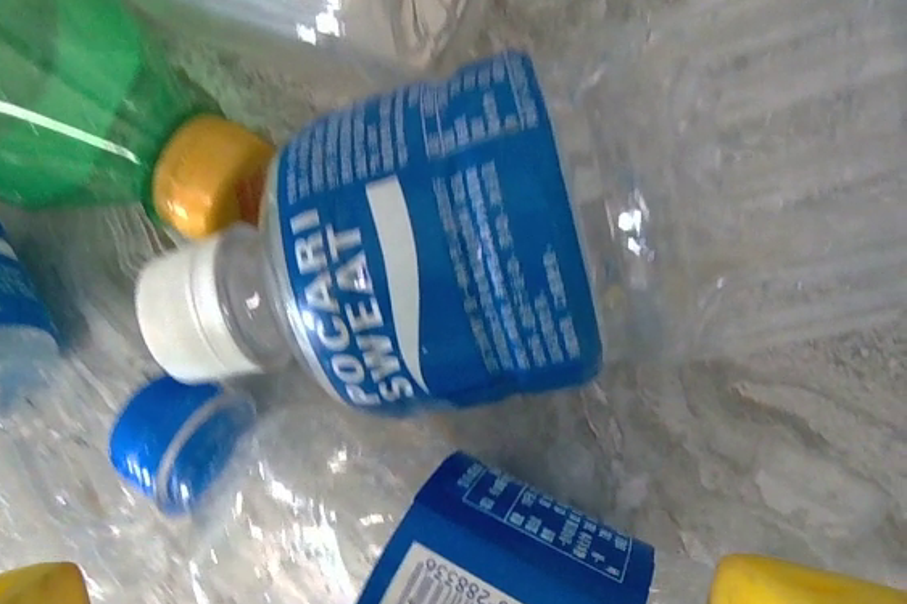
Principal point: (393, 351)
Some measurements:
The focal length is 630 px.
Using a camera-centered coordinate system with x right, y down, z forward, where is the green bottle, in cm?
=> (-8.3, -6.2, 13.7)
